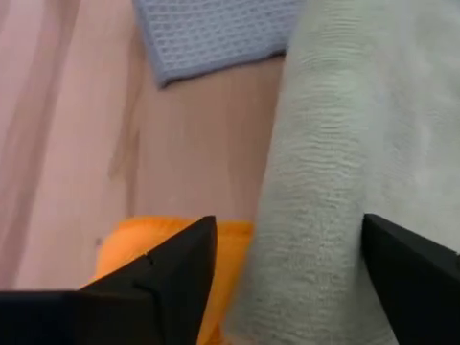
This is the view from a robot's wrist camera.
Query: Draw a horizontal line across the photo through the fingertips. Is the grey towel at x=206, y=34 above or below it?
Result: Above
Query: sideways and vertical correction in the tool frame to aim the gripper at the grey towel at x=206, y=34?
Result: Left: 1.7 inches, then up: 2.7 inches
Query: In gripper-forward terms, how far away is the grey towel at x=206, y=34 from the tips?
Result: Roughly 4.7 inches
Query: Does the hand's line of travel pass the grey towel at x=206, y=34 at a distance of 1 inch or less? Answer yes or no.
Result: No
